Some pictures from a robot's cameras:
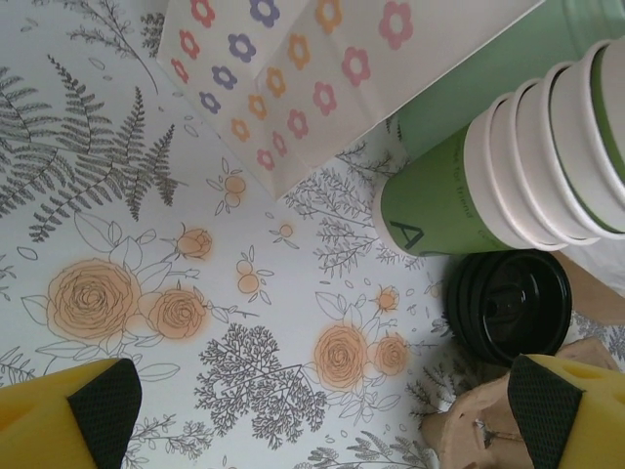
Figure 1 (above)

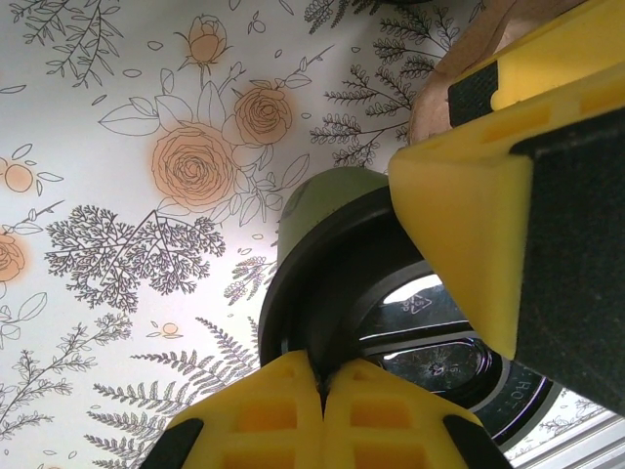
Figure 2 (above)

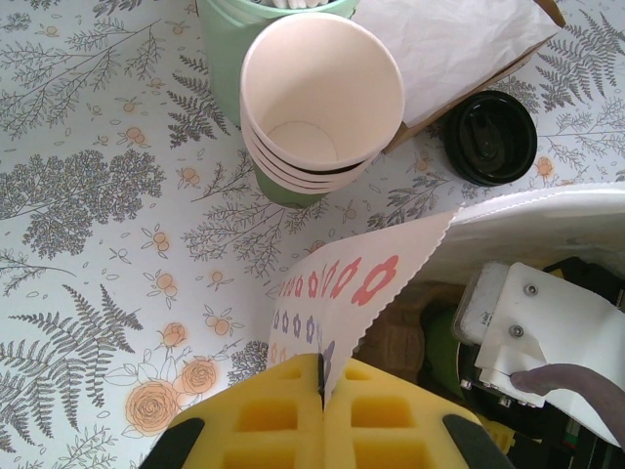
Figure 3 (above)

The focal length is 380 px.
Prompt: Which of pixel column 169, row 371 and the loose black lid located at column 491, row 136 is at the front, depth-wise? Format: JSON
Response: {"value": "pixel column 169, row 371"}

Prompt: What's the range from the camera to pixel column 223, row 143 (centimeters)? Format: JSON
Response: {"value_cm": 34.5}

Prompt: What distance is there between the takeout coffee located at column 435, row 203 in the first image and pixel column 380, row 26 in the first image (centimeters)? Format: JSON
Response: {"value_cm": 12.3}

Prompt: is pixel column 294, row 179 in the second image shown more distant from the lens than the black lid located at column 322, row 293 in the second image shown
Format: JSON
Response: {"value": true}

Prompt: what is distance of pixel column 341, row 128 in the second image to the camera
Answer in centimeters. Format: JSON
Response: {"value_cm": 18.8}

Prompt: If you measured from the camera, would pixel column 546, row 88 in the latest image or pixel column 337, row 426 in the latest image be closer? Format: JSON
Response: {"value": "pixel column 337, row 426 in the latest image"}

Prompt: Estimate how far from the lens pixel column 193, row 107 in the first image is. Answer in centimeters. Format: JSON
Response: {"value_cm": 23.3}

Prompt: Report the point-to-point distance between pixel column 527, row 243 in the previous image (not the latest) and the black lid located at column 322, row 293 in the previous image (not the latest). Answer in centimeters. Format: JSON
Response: {"value_cm": 4.6}

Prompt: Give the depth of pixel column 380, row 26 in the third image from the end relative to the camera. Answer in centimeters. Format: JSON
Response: {"value_cm": 13.0}

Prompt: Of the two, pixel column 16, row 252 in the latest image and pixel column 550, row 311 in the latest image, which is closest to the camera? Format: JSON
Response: {"value": "pixel column 550, row 311 in the latest image"}

